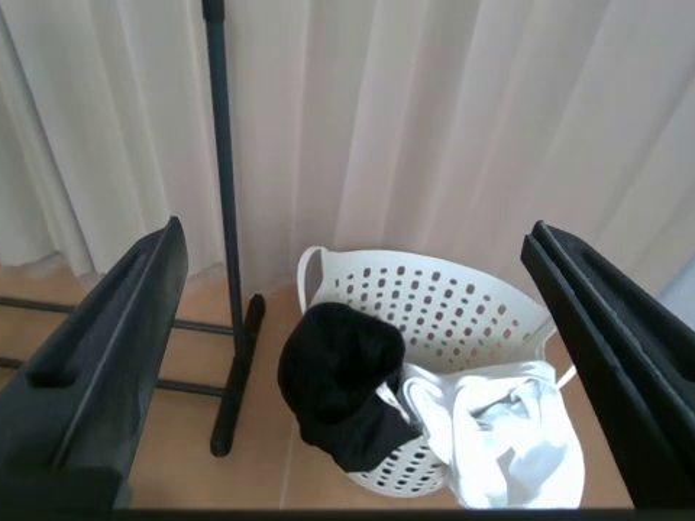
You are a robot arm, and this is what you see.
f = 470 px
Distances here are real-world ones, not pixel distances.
- How far is point 565,126 to point 187,112?
- 734 millimetres.
- In terms of depth, which comes first from the camera: point 323,353 or point 175,408?
- Point 323,353.
- What's the depth of point 36,165 in this frame?
- 1013 millimetres.
- What's the depth to point 462,198?
- 1031 millimetres.
